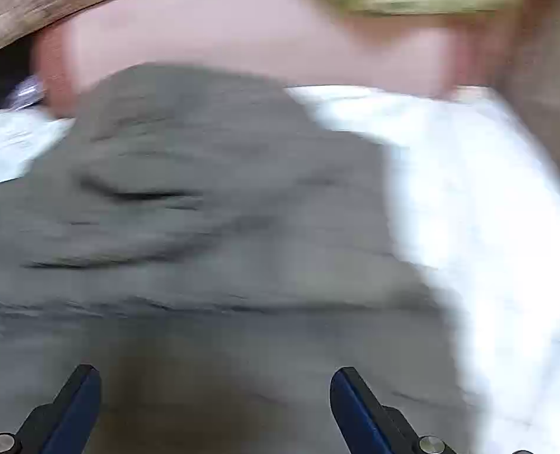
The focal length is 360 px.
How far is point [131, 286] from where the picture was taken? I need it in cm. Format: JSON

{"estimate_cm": 27.2}

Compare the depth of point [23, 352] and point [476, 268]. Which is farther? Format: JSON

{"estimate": "point [476, 268]"}

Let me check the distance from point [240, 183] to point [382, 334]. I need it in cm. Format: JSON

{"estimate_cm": 16.3}

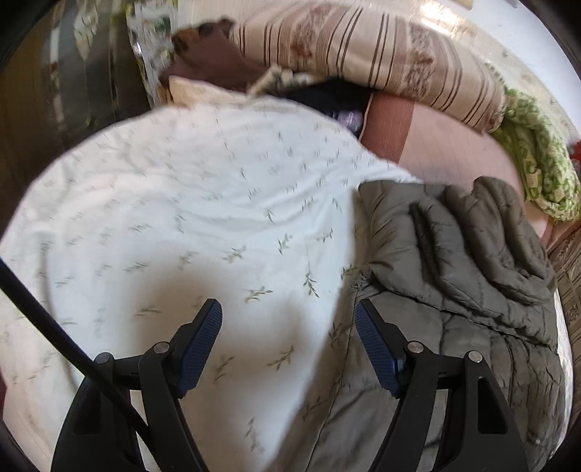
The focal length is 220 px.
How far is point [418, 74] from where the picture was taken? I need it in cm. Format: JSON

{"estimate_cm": 33.6}

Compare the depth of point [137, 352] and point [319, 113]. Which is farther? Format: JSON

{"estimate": "point [319, 113]"}

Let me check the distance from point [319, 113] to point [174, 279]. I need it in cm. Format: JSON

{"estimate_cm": 51.8}

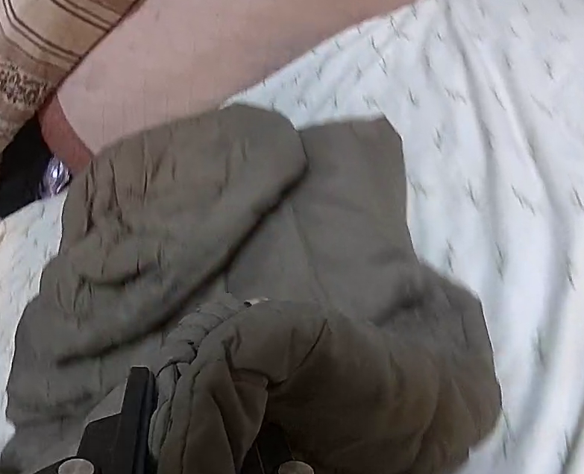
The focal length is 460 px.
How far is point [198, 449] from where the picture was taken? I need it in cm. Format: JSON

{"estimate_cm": 7.7}

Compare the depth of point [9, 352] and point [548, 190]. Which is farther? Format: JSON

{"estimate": "point [9, 352]"}

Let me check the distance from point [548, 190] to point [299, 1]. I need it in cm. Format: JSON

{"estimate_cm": 41.3}

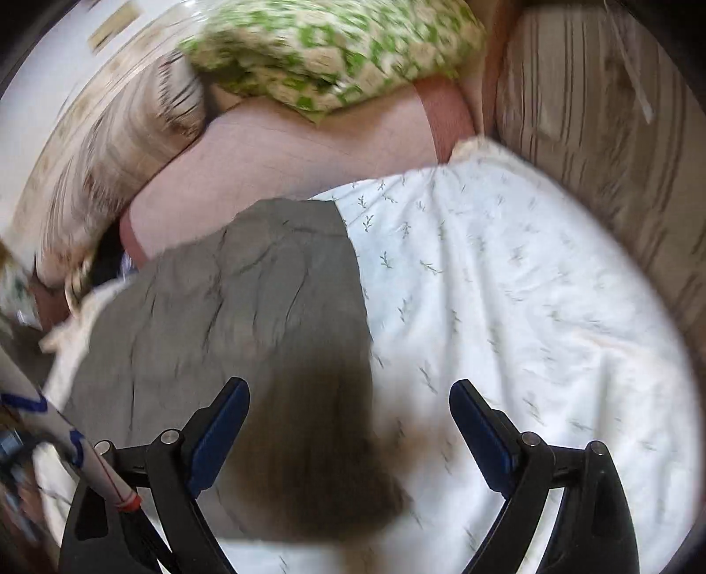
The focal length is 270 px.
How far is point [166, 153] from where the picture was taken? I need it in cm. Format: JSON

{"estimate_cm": 35.6}

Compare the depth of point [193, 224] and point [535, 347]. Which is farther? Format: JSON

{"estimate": "point [193, 224]"}

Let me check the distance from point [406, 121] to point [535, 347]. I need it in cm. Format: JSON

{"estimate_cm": 36.8}

